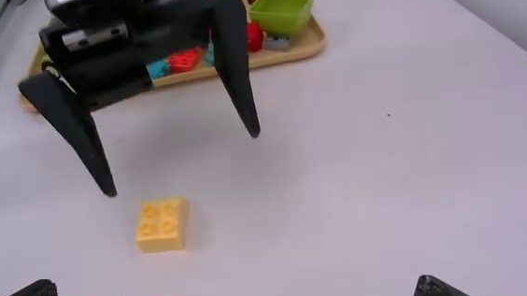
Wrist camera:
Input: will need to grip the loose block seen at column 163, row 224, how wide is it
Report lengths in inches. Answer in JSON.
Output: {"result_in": 1.4}
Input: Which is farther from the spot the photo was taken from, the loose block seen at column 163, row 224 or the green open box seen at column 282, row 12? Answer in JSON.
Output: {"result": "green open box"}
